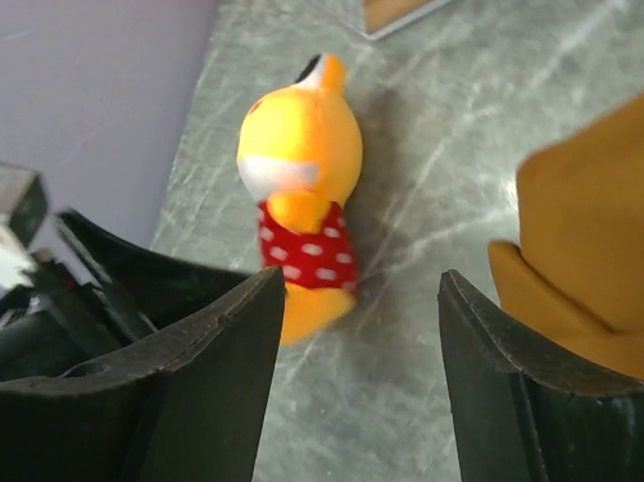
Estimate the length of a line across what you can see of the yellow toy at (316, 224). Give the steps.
True span ≈ 15.4 cm
Edge pixels: (284, 87), (338, 315)
Span in pixels = √((338 − 284)² + (315 − 87)²) = 234 px
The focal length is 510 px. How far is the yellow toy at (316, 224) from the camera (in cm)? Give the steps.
Distance = focal length × true span / span in pixels = 510 × 15.4 / 234 = 33.6 cm
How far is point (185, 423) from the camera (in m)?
0.08
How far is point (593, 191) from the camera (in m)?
0.21
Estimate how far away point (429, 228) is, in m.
0.35
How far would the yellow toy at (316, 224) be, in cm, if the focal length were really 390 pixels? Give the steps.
Distance = focal length × true span / span in pixels = 390 × 15.4 / 234 = 25.7 cm
